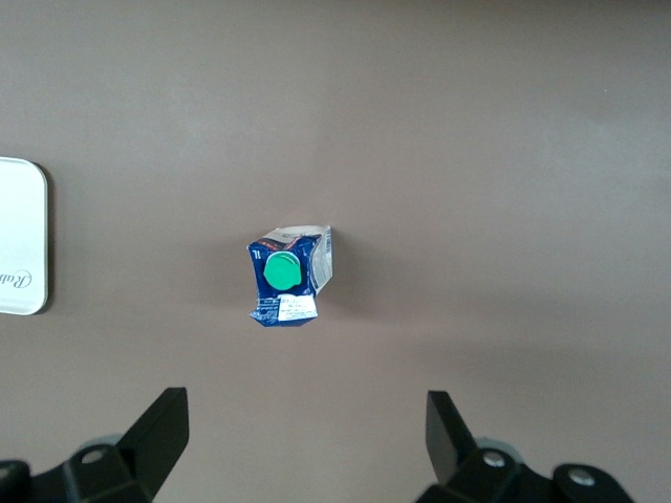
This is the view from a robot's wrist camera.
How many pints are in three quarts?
There are six pints in three quarts.
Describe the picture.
A small blue and white carton with a round cap stands on a plain greyish surface, with a white rounded object at the left edge and two black gripper fingers at the bottom.
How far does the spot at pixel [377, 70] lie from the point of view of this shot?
51.5 centimeters
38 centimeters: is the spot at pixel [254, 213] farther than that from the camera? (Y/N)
Y
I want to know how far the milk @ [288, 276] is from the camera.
36.0 centimeters
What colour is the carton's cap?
The cap on the carton is green.
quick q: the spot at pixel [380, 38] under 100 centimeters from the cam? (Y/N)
Y
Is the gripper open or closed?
It is open.
